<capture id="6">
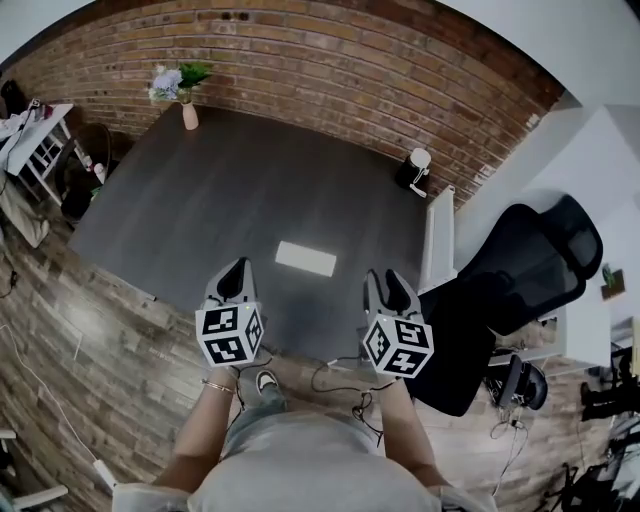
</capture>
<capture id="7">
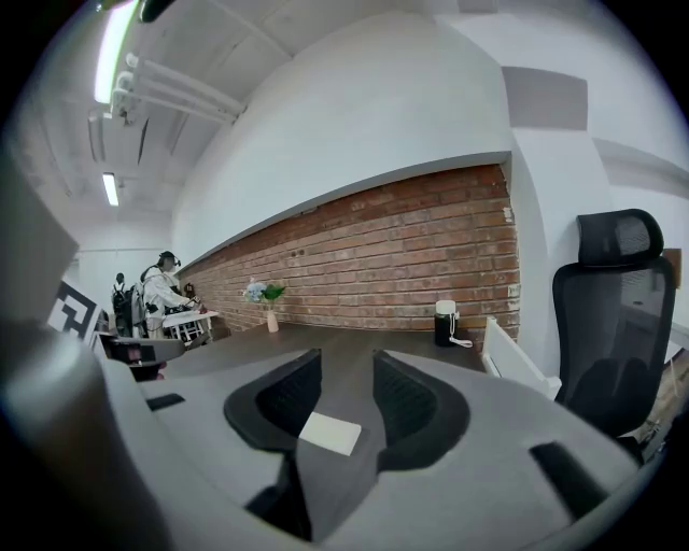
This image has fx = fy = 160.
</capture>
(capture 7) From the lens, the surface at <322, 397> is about 35.5cm away.
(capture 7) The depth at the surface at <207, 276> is 179.2cm.
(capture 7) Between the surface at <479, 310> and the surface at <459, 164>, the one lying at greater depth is the surface at <479, 310>.
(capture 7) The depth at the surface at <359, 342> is 65.2cm.
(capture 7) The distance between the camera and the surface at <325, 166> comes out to 67.5cm.
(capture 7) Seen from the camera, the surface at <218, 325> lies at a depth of 172.7cm.
